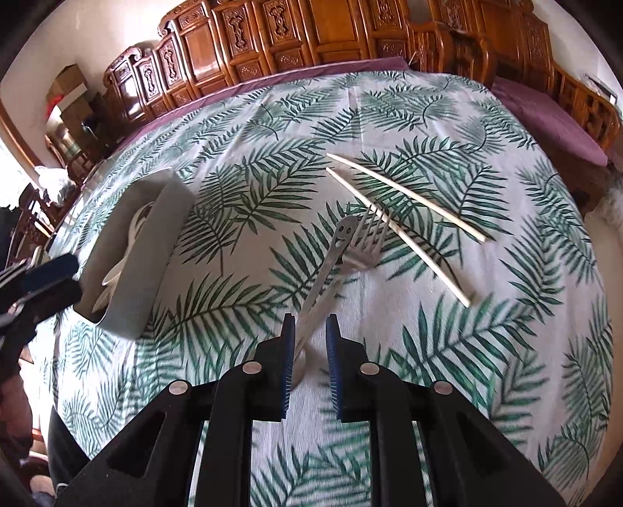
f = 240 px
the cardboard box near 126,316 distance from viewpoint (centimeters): 18
